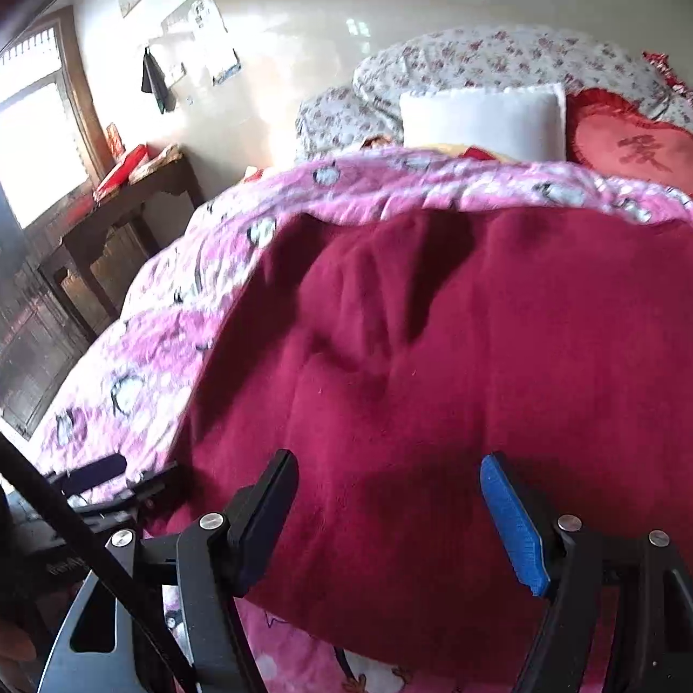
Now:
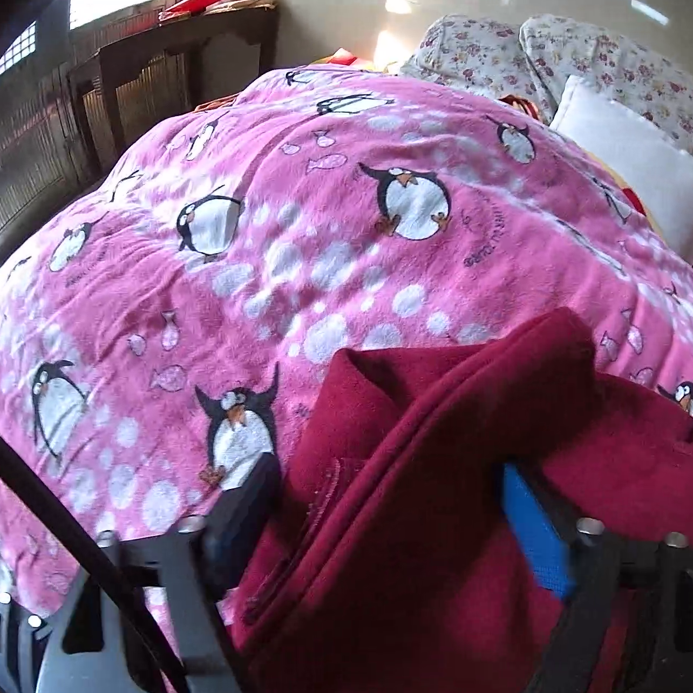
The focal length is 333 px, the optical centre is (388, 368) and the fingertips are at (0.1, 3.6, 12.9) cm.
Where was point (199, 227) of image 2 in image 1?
[185, 294]
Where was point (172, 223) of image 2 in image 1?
[172, 300]
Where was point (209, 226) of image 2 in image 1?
[189, 291]
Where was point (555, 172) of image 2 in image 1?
[356, 175]
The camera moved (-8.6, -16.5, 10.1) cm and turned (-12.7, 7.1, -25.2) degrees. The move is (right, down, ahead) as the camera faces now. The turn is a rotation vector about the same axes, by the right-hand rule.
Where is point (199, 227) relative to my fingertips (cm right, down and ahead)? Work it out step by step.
Same point in image 1: (185, 294)
Lens distortion: too large to triangulate
Depth by eye ≈ 15.5 cm
Right of the camera ≈ -10.8 cm
Down from the camera ≈ -8.0 cm
From the fingertips = (right, down, depth) − fingertips = (-10.8, -8.0, 15.5) − (0.1, 3.6, 12.9) = (-10.9, -11.6, 2.6) cm
If I closed now, would that point be between the fingertips? no
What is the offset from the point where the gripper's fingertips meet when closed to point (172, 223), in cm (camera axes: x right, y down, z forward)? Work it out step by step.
Same point in image 1: (172, 300)
Lens distortion: too large to triangulate
Depth by eye ≈ 15.9 cm
Right of the camera ≈ -13.3 cm
Down from the camera ≈ -8.9 cm
From the fingertips = (right, down, depth) − fingertips = (-13.3, -8.9, 15.9) − (0.1, 3.6, 12.9) = (-13.4, -12.5, 3.0) cm
If I closed now, would that point be between the fingertips? no
